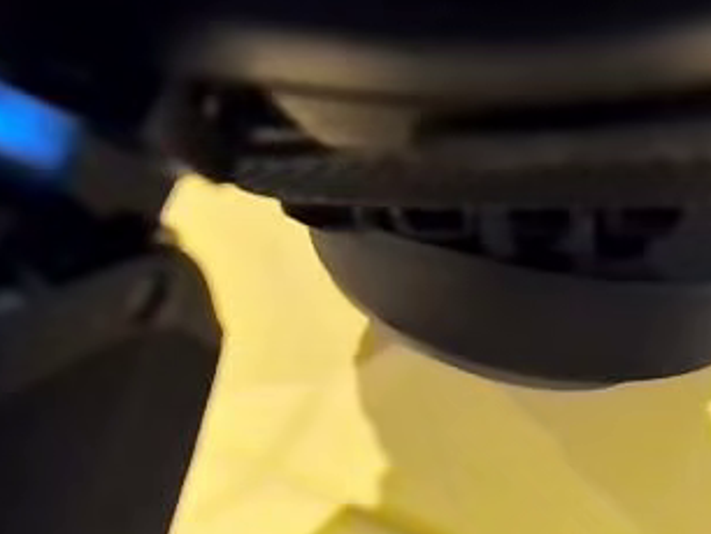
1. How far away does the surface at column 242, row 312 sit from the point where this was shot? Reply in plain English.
The camera is 190 mm from the surface at column 242, row 312.
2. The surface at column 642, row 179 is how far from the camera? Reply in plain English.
The depth is 66 mm.
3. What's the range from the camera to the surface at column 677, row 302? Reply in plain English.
Around 132 mm.
